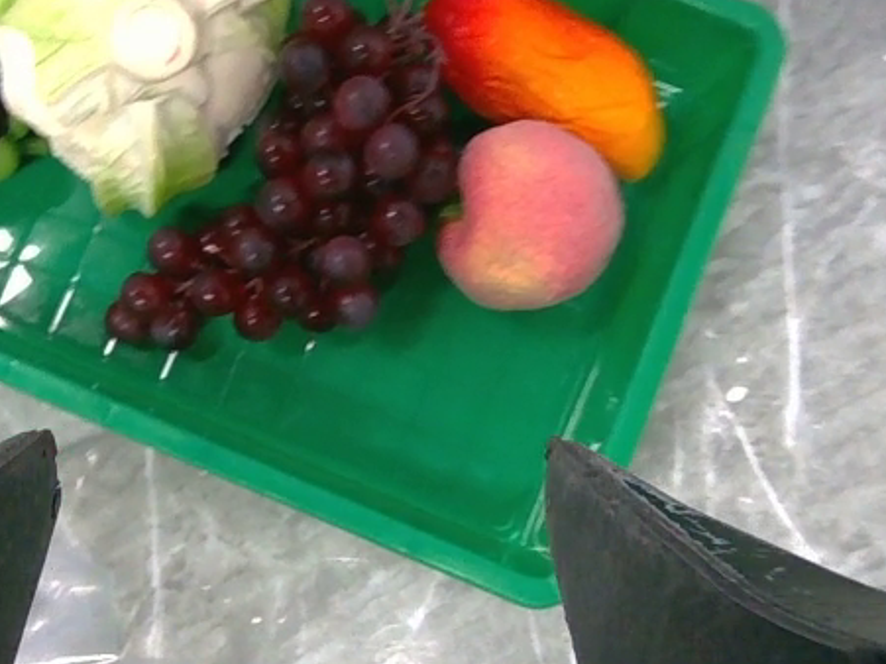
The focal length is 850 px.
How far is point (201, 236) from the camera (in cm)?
35.5
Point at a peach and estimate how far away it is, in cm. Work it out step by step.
Pixel: (527, 244)
Endpoints: (507, 309), (561, 129)
Size in pixels = sqrt((561 - 507)^2 + (309 - 129)^2) = 188 px
Actual size ≈ 7.1 cm
Distance from the camera = focal length * actual size / size in pixels = 850 * 7.1 / 188 = 32.1 cm
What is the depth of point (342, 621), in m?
0.371
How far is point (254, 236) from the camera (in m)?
0.328
